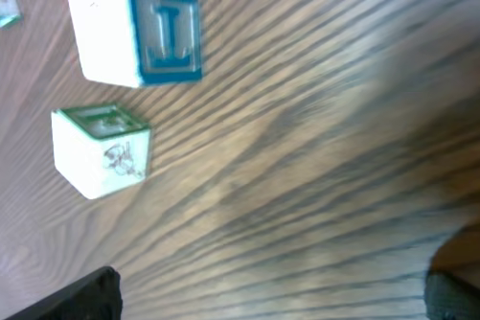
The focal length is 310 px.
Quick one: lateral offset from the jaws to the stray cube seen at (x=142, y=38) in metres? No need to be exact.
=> Probably 0.04 m to the left.
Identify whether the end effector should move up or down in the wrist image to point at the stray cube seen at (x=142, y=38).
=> Up, in its own frame.
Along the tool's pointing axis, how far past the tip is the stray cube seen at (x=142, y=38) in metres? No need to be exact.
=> Something like 0.03 m.
